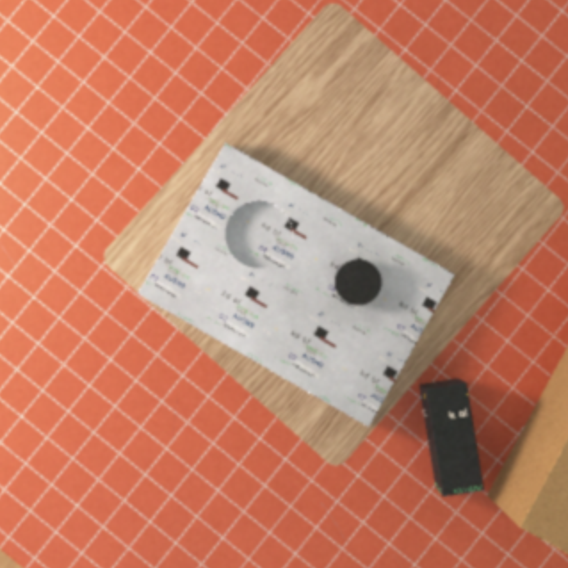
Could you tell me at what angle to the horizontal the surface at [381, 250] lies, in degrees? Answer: 0°
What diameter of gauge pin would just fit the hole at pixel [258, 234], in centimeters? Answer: 5cm
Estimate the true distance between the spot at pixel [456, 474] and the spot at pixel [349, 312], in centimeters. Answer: 15cm
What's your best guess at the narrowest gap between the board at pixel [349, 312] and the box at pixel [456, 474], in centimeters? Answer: 2cm
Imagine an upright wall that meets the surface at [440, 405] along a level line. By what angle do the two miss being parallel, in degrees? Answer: 90°
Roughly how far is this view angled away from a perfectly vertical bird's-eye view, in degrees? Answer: 1°
